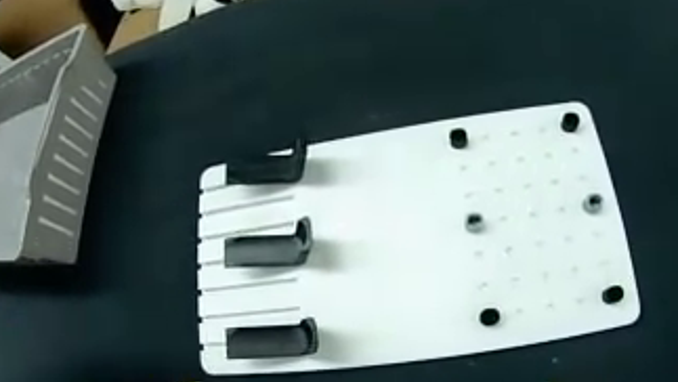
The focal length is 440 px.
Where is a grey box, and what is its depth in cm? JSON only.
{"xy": [11, 143], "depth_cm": 44.1}
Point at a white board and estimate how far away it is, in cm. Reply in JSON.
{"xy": [420, 240], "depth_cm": 28.6}
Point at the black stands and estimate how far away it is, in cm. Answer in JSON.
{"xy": [269, 248], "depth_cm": 27.9}
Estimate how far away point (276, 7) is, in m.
0.387
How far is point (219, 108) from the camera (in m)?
0.363
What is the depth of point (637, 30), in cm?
30.4
